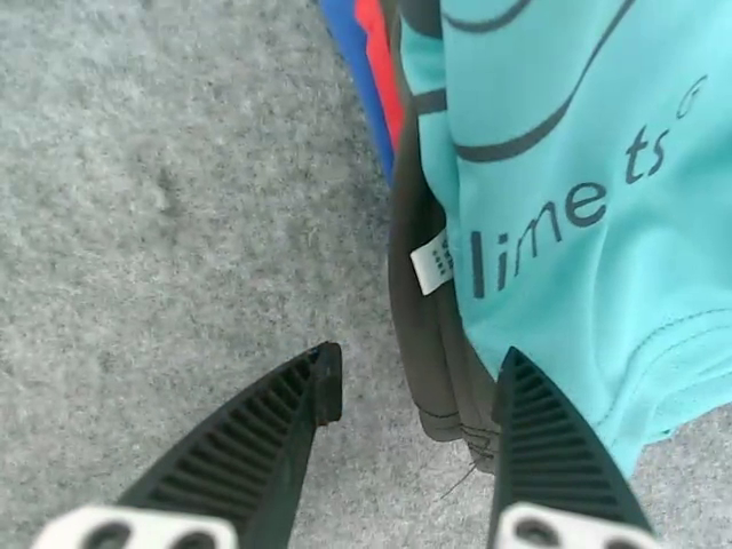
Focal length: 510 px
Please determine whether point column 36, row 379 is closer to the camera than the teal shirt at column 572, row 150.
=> nope
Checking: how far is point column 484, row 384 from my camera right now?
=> approx. 5.5 inches
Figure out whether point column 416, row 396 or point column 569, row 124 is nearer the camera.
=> point column 569, row 124
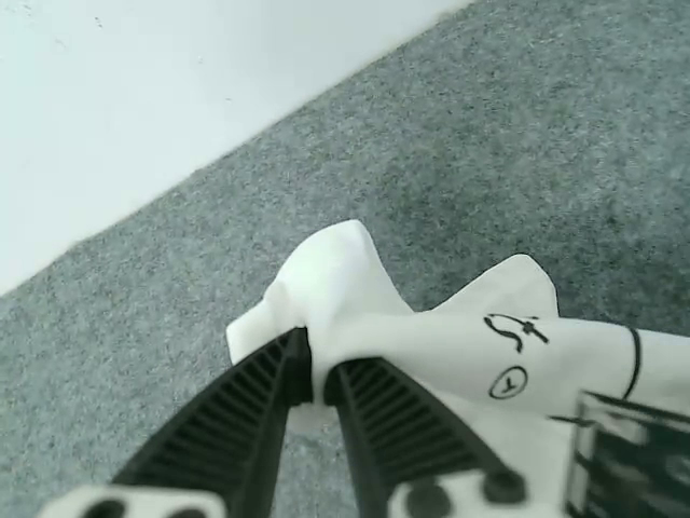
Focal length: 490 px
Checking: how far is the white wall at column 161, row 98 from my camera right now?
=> approx. 12.0 inches
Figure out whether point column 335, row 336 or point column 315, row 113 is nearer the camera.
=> point column 335, row 336
